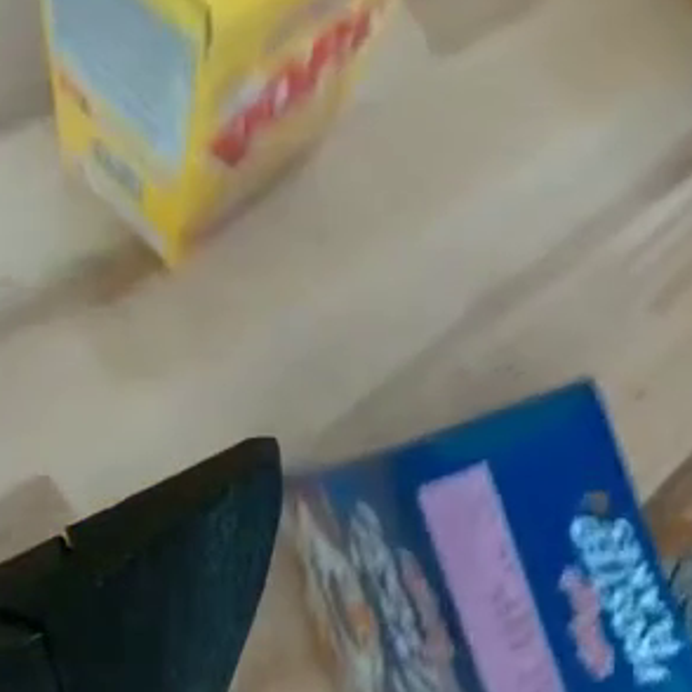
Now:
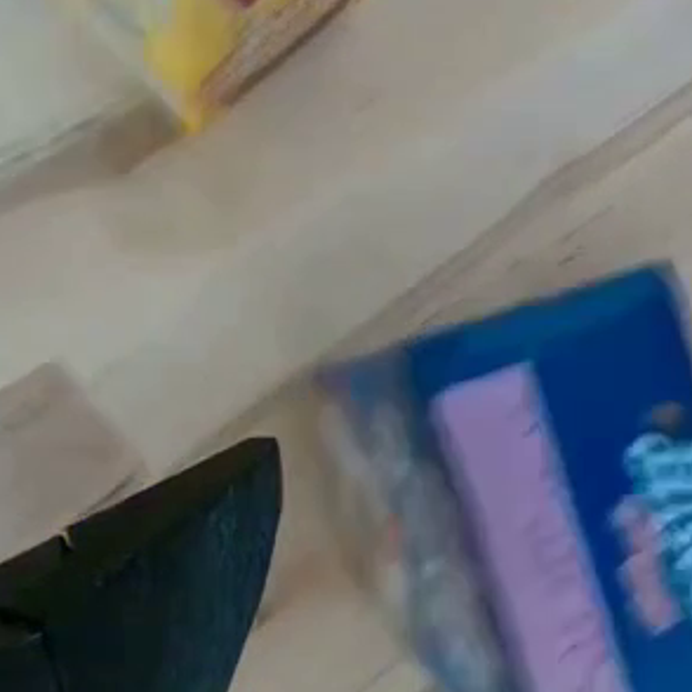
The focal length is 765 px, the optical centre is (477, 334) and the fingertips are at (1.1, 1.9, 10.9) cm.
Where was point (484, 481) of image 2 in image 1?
[453, 561]
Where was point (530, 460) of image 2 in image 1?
[492, 541]
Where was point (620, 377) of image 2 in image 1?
[560, 471]
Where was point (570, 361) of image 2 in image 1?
[521, 459]
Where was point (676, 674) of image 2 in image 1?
out of view
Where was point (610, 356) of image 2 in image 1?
[550, 455]
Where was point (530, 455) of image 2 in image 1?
[492, 537]
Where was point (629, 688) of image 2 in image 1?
out of view
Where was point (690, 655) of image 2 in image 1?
out of view
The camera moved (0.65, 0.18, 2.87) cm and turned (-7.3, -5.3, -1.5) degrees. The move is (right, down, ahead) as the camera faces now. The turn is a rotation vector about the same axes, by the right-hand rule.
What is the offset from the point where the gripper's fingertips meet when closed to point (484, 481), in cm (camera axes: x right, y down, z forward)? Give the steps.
In image 1: (453, 561)
Lens distortion: small
Without the rotation = (453, 561) rotated by (7.3, 5.3, 1.5) degrees = (519, 459)
Disparity in x = 519 - 484 = 35 px
Pixels from centre = 519 - 477 = 42 px
Depth = (focal length * move right - pixels from centre * move ahead) / disparity = (765 * 0.65 - 42 * 2.87) / 35 = (497.25 - 120.54) / 35 = 376.71 / 35 = 10.8 cm
Right of the camera = (x - centre x) * depth / focal length = (484 - 477) * 10.8 / 765 = 0.1 cm
Down from the camera = (y - centre y) * depth / focal length = (481 - 334) * 10.8 / 765 = 2.1 cm
Offset = (right, down, depth) - fingertips = (0.1, 2.1, 10.8) - (1.1, 1.9, 10.9) = (-1.0, 0.2, -0.1) cm
If I closed now, would that point be between the fingertips? yes
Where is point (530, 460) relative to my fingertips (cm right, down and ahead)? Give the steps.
In image 1: (492, 541)
Lens distortion: small
Without the rotation = (492, 541) rotated by (7.3, 5.3, 1.5) degrees = (558, 441)
Disparity in x = 558 - 530 = 28 px
Pixels from centre = 558 - 477 = 81 px
Depth = (focal length * move right - pixels from centre * move ahead) / disparity = (765 * 0.65 - 81 * 2.87) / 28 = (497.25 - 232.47) / 28 = 264.78 / 28 = 9.5 cm
Right of the camera = (x - centre x) * depth / focal length = (530 - 477) * 9.5 / 765 = 0.7 cm
Down from the camera = (y - centre y) * depth / focal length = (460 - 334) * 9.5 / 765 = 1.6 cm
Offset = (right, down, depth) - fingertips = (0.7, 1.6, 9.5) - (1.1, 1.9, 10.9) = (-0.4, -0.3, -1.4) cm
If I closed now, would that point be between the fingertips? yes
